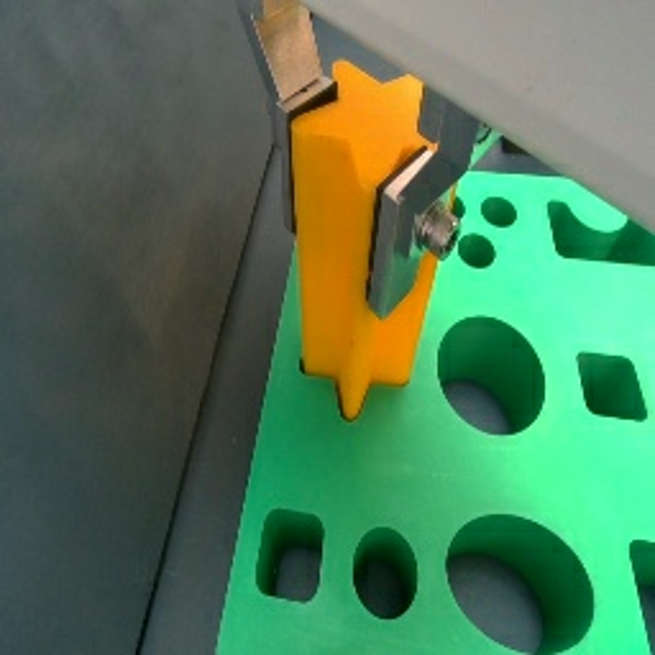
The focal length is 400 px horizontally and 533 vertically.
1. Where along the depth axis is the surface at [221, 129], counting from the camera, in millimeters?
323 mm
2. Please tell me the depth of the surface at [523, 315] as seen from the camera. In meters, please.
0.216 m
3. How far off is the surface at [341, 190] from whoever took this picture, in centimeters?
12.7 cm
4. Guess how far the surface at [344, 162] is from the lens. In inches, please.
4.8 in
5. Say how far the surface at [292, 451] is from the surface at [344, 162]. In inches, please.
4.2 in
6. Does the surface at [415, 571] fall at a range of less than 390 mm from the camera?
Yep
